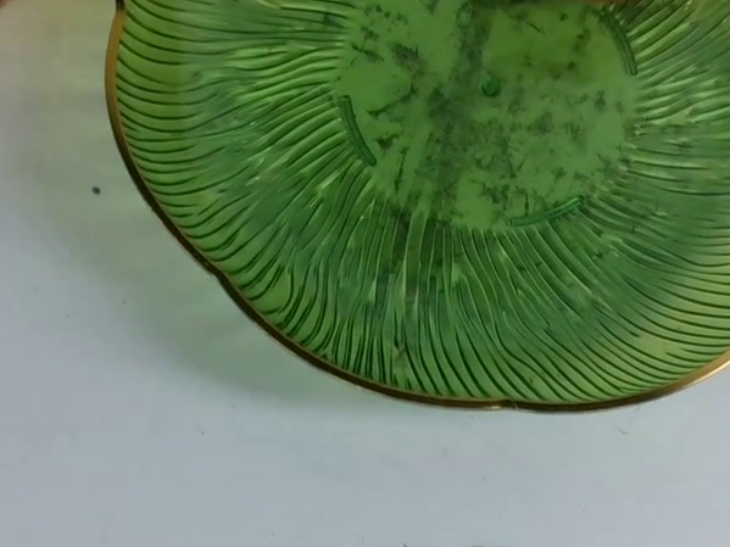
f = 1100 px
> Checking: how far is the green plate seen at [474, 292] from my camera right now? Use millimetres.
365 mm
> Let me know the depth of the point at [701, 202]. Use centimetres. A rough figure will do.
38 cm
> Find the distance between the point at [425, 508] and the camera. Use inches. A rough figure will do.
14 in
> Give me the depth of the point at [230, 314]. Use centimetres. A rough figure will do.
37 cm
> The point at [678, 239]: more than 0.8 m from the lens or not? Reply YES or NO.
NO
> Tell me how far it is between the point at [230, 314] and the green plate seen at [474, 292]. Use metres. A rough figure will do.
0.08 m
